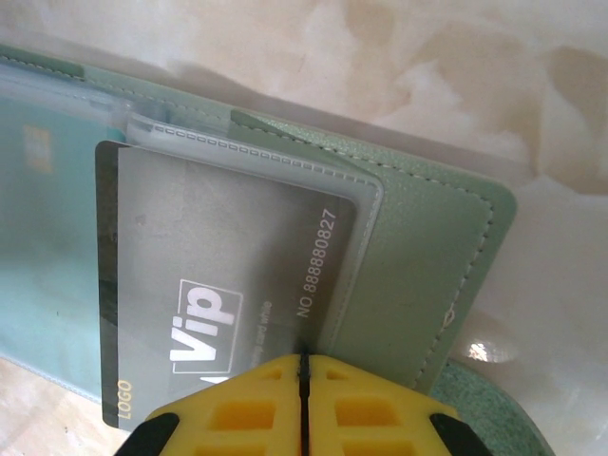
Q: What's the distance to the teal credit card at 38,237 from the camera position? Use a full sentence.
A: The distance between the lens and the teal credit card at 38,237 is 9.8 cm.
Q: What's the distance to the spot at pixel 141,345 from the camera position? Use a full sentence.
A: The distance between the lens and the spot at pixel 141,345 is 9.7 cm.
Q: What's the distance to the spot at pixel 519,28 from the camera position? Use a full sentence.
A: The distance between the lens and the spot at pixel 519,28 is 6.1 cm.
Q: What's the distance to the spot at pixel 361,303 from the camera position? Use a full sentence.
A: The distance between the lens and the spot at pixel 361,303 is 8.1 cm.
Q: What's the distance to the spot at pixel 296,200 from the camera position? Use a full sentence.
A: The distance between the lens and the spot at pixel 296,200 is 7.6 cm.
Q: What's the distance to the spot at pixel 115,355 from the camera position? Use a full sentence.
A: The distance between the lens and the spot at pixel 115,355 is 10.2 cm.
